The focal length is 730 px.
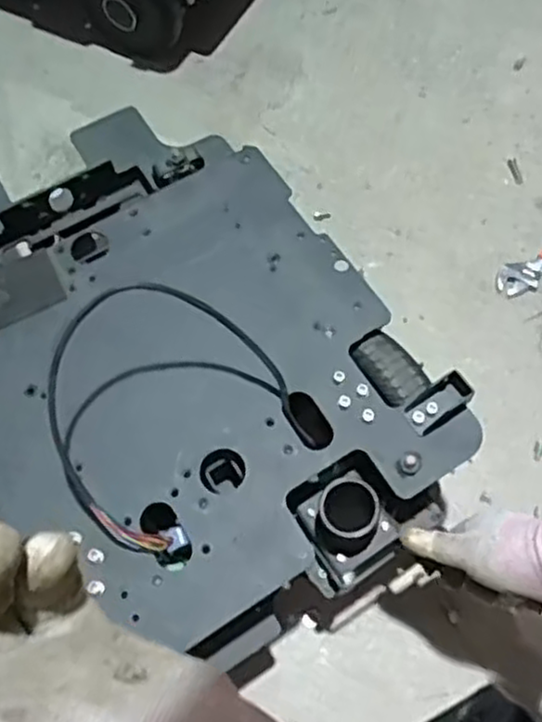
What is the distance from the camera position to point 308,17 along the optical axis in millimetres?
1106

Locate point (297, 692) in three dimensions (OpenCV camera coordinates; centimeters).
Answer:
(2.6, 31.4, 73.7)

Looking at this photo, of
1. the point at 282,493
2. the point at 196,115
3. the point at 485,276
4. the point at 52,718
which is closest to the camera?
the point at 52,718

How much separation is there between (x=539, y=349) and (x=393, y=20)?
55.1 cm

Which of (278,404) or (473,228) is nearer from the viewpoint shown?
(278,404)

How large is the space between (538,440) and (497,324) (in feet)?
0.49

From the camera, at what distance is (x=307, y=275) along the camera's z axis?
2.368ft

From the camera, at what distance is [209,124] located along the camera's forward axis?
40.00 inches

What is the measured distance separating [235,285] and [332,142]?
37.8cm

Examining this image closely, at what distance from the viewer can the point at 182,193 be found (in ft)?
2.54

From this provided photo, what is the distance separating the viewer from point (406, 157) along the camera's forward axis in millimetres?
977

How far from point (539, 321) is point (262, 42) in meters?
0.59

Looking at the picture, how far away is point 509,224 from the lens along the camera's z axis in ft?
3.05

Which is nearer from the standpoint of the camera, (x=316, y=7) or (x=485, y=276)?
(x=485, y=276)

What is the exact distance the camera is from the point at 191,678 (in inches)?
7.55

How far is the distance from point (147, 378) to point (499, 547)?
1.094 ft

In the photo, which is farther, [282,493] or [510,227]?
[510,227]

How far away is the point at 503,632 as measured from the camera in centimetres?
74.2

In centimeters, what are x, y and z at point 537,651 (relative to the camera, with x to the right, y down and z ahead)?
(25.7, 27.8, 73.3)

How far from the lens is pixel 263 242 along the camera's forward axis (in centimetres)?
74.1

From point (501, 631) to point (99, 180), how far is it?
0.61m

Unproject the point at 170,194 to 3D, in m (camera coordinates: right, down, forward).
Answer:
(-0.108, -0.178, 0.772)

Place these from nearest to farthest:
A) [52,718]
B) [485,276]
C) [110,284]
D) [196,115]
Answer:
1. [52,718]
2. [110,284]
3. [485,276]
4. [196,115]
